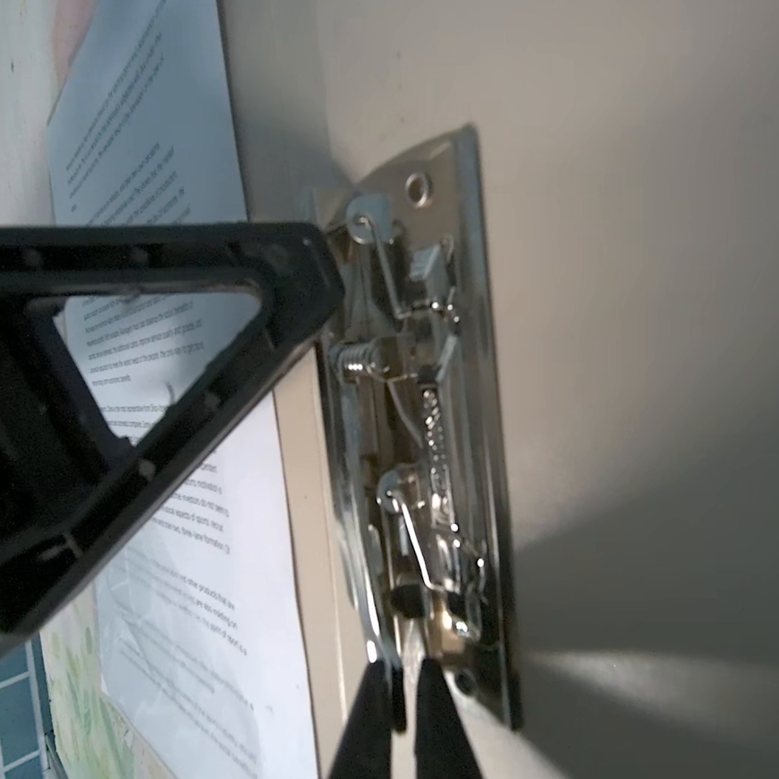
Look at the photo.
sideways and up-down TCP shift to the metal clip seen at x=413, y=396: Right by 0.5 cm, up by 4.6 cm.
tool tip to the metal clip seen at x=413, y=396 along axis: 2.3 cm.
left or right from the jaws to the text sheet seen at x=168, y=166: Left.
hand-cam up/down offset from the gripper axis to the text sheet seen at x=168, y=166: Up by 7.8 cm.
